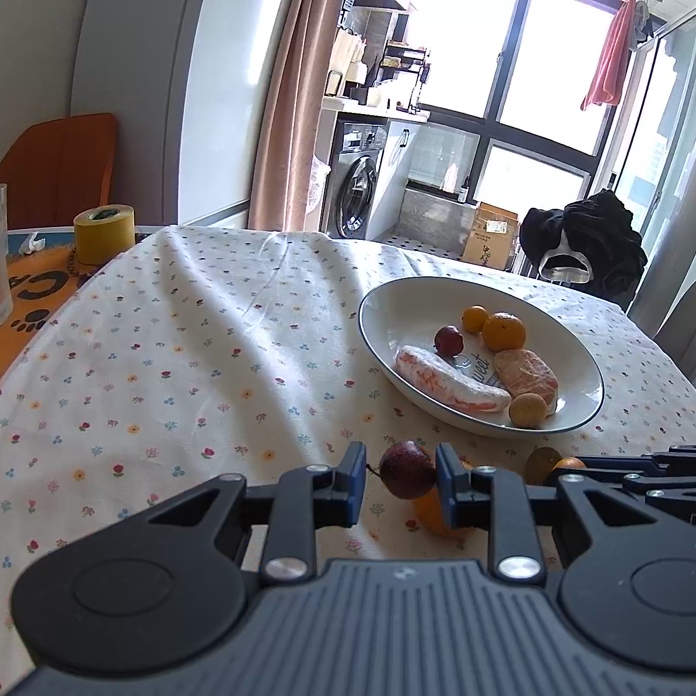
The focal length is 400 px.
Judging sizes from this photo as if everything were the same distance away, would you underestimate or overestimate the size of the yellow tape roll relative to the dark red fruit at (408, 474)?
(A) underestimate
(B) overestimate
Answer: (A) underestimate
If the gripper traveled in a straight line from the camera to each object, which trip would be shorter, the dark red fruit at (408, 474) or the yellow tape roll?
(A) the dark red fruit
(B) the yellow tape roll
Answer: (A) the dark red fruit
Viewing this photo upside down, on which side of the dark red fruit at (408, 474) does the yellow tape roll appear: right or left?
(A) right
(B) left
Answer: (A) right
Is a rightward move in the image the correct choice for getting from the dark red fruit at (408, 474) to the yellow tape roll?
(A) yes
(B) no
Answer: (B) no
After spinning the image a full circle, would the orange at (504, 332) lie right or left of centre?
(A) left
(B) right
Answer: (B) right
